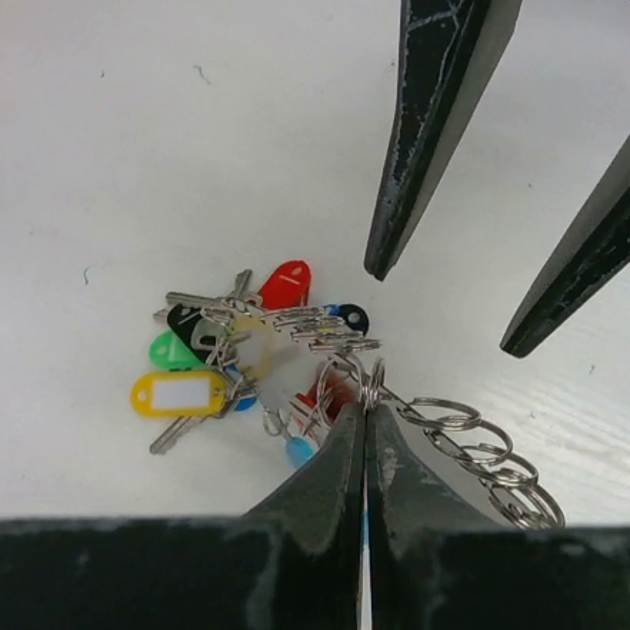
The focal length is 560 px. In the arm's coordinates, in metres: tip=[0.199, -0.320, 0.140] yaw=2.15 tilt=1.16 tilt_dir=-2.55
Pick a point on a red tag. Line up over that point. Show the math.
Red tag: at (285, 289)
Going straight down, the gripper lands at: (376, 453)
Offset right in the picture ≈ -0.044 m
Offset up in the picture ≈ 0.079 m
Picture right, in the arm's axes = (cos(yaw), sin(yaw)) = (cos(2.15), sin(2.15)) = (-0.547, 0.837)
Picture up, in the arm's axes = (-sin(yaw), cos(yaw)) = (-0.837, -0.547)
Move = offset right · picture right + offset up · picture up = -0.044 · (-0.547, 0.837) + 0.079 · (-0.837, -0.547) = (-0.042, -0.080) m
Goal = tip + move = (0.199, -0.320) + (-0.042, -0.080) = (0.157, -0.400) m
Distance to move = √((-0.042)² + (-0.080)²) = 0.090 m
Lined up to begin with (within 0.02 m)? 0.090 ≥ 0.02, so no
